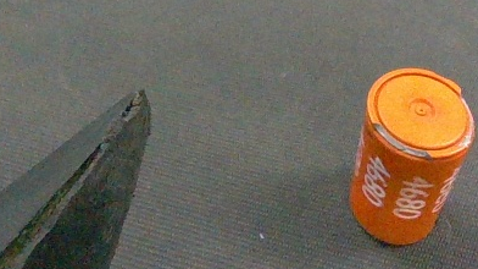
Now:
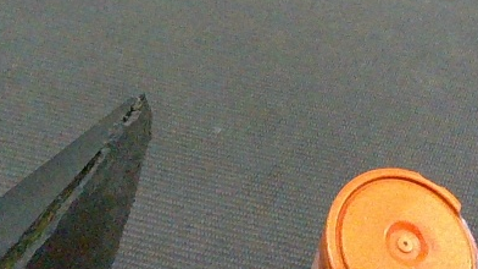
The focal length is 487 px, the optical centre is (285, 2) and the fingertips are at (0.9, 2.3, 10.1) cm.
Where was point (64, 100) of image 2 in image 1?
[165, 54]
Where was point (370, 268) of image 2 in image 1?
[396, 121]
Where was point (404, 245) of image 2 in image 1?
[420, 110]
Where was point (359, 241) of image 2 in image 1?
[389, 107]
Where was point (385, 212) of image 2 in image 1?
[408, 93]
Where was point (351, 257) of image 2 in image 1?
[384, 115]
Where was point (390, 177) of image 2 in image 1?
[412, 74]
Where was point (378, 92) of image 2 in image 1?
[410, 49]
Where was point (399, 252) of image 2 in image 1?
[416, 113]
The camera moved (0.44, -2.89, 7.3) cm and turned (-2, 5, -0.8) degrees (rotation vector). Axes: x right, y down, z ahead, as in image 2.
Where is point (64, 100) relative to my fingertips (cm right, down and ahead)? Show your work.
Same point in image 1: (165, 54)
Lens distortion: small
With the camera's turn undone = (165, 54) rotated by (2, -5, 0.8) degrees = (119, 36)
Disparity in y = 36 - 100 = -64 px
Pixels from centre = 36 - 2 = 34 px
Depth = (focal length * move down - pixels from centre * move ahead) / disparity = (487 * (-2.89) - 34 * 7.3) / (-64) = (-1407.43 - 248.2) / (-64) = -1655.63 / (-64) = 25.9 cm
Right of the camera: about -11.9 cm
Down from the camera: about 5.3 cm
From the fingertips = (right, down, depth) - fingertips = (-11.9, 5.3, 25.9) - (0.9, 2.3, 10.1) = (-12.8, 3.0, 15.8) cm
Between the fingers? no
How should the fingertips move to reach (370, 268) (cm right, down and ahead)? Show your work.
Same point in image 1: (396, 121)
Lens distortion: small
With the camera's turn undone = (396, 121) rotated by (2, -5, 0.8) degrees = (350, 103)
Disparity in y = 103 - 268 = -165 px
Pixels from centre = 103 - 2 = 101 px
Depth = (focal length * move down - pixels from centre * move ahead) / disparity = (487 * (-2.89) - 101 * 7.3) / (-165) = (-1407.43 - 737.3) / (-165) = -2144.73 / (-165) = 13.0 cm
Right of the camera = (x - centre x) * depth / focal length = (370 - 285) * 13.0 / 487 = 2.3 cm
Down from the camera = (y - centre y) * depth / focal length = (268 - 2) * 13.0 / 487 = 7.1 cm
From the fingertips = (right, down, depth) - fingertips = (2.3, 7.1, 13.0) - (0.9, 2.3, 10.1) = (1.4, 4.8, 2.9) cm
Between the fingers? no
